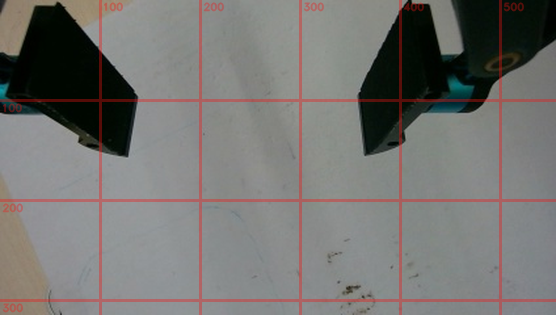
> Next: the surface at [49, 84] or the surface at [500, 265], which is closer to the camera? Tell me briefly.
Going with the surface at [49, 84].
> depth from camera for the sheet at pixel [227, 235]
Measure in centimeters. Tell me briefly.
25.5 centimetres.
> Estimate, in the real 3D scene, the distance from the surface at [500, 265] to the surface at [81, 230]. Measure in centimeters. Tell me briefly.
Just about 37.2 centimetres.
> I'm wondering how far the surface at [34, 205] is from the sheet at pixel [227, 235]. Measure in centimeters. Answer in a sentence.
That's roughly 19.0 centimetres.
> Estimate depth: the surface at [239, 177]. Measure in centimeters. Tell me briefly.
About 25.2 centimetres.
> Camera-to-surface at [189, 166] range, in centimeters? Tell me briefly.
Maybe 25.5 centimetres.
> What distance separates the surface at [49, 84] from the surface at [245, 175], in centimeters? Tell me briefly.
~18.9 centimetres
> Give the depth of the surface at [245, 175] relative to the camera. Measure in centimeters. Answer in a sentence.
That's 25.1 centimetres.
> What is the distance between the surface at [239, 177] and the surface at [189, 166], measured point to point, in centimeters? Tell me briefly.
4.6 centimetres
